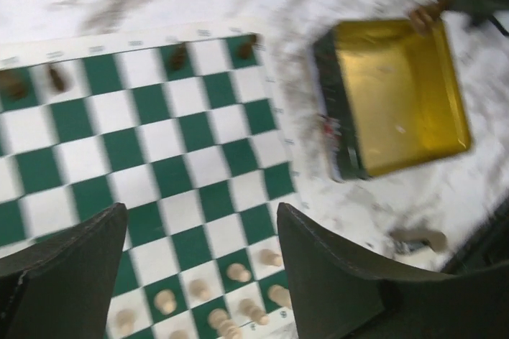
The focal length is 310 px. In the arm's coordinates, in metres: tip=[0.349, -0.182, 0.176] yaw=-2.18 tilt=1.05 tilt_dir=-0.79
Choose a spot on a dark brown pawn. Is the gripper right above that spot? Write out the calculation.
Dark brown pawn: pixel (8, 82)
Where the gripper would land: (157, 213)
Offset right in the picture ~ -0.132 m
Offset up in the picture ~ 0.110 m
Picture right, in the arm's axes = (cos(yaw), sin(yaw)) = (cos(-2.18), sin(-2.18)) = (-0.572, -0.820)
Picture up, in the arm's axes = (-sin(yaw), cos(yaw)) = (0.820, -0.572)
Move = offset right * picture right + offset up * picture up = -0.132 * (-0.572, -0.820) + 0.110 * (0.820, -0.572) = (0.166, 0.045) m
Target = tip + move = (0.349, -0.182) + (0.166, 0.045) = (0.515, -0.137) m
Length of the move = sqrt(0.166**2 + 0.045**2) = 0.172 m
Lined up (within 0.02 m)? 0.172 >= 0.02, so no
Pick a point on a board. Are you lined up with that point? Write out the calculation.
Board: pixel (159, 139)
Where the gripper would land: (157, 213)
Offset right in the picture ~ -0.001 m
Offset up in the picture ~ 0.070 m
Picture right, in the arm's axes = (cos(yaw), sin(yaw)) = (cos(-2.18), sin(-2.18)) = (-0.572, -0.820)
Picture up, in the arm's axes = (-sin(yaw), cos(yaw)) = (0.820, -0.572)
Move = offset right * picture right + offset up * picture up = -0.001 * (-0.572, -0.820) + 0.070 * (0.820, -0.572) = (0.058, -0.039) m
Target = tip + move = (0.349, -0.182) + (0.058, -0.039) = (0.407, -0.221) m
Length of the move = sqrt(0.058**2 + (-0.039)**2) = 0.070 m
Lined up (within 0.02 m)? 0.070 >= 0.02, so no
